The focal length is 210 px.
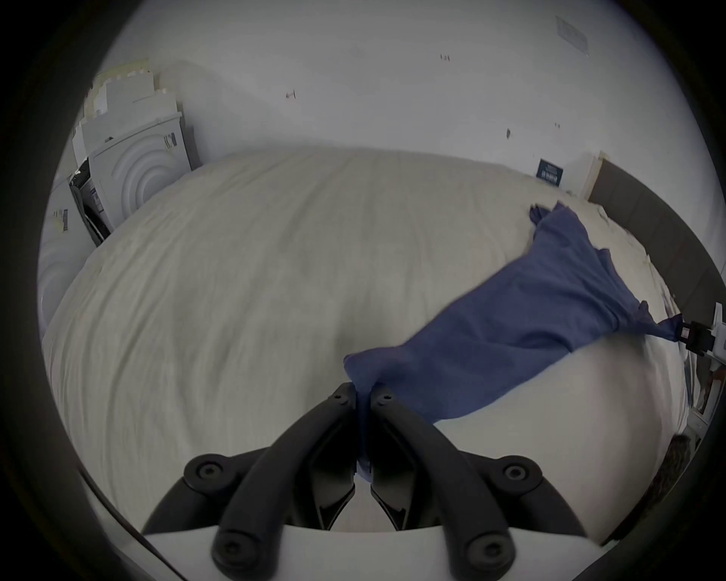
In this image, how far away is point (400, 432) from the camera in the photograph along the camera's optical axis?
0.216ft

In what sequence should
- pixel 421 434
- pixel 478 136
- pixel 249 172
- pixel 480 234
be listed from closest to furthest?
pixel 421 434, pixel 480 234, pixel 249 172, pixel 478 136

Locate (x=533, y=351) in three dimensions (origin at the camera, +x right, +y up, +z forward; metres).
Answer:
(0.156, -0.056, 0.152)

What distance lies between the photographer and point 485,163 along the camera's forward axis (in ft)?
2.338

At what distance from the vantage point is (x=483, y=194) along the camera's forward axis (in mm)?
411

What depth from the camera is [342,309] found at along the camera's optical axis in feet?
0.635

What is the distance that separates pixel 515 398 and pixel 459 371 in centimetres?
6.0

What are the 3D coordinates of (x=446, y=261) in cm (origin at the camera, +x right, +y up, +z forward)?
(9.8, 3.5, 24.0)

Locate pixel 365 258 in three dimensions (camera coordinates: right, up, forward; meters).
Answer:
(0.002, 0.036, 0.239)

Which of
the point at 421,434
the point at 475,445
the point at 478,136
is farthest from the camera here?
the point at 478,136

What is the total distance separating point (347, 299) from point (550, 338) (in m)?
0.210

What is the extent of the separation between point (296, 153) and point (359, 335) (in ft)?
2.497

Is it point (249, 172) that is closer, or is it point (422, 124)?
point (249, 172)

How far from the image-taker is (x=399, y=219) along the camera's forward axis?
11.72 inches

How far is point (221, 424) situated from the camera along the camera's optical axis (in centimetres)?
11.8

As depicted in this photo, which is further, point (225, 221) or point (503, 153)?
point (503, 153)

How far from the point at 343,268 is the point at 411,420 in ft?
0.584

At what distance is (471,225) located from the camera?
300 mm

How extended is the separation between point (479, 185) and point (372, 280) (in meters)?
0.453

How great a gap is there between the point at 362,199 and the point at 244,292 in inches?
9.57

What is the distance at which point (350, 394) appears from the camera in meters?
0.094

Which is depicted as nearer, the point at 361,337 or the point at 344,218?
the point at 361,337

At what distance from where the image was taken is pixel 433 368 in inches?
6.01
